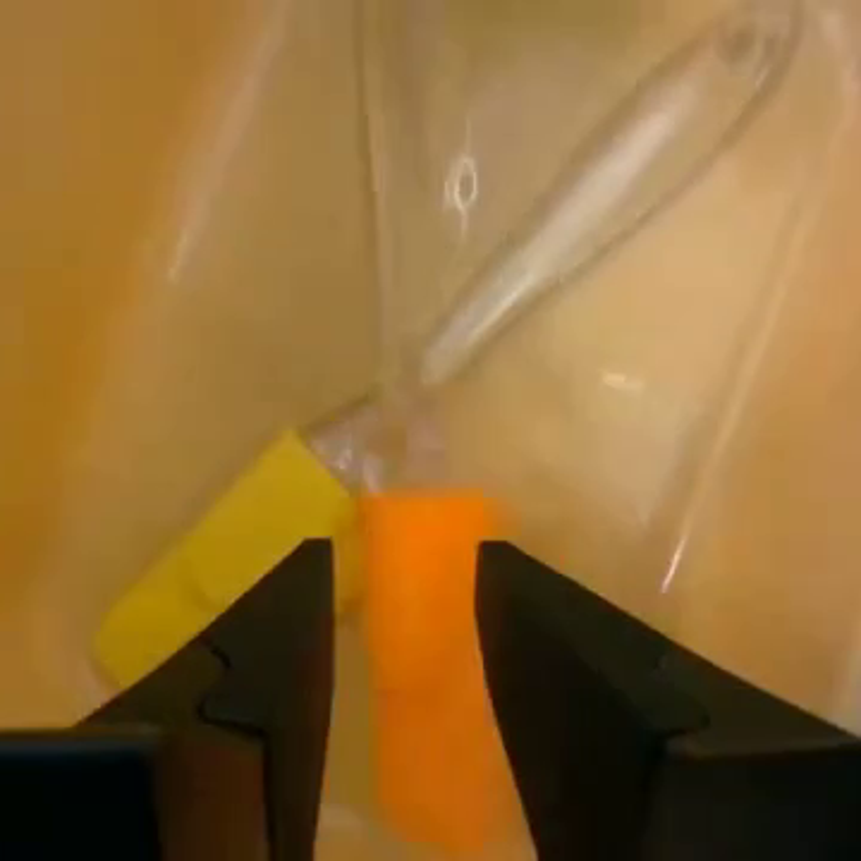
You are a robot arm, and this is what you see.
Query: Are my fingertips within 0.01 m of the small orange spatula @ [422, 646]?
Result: no
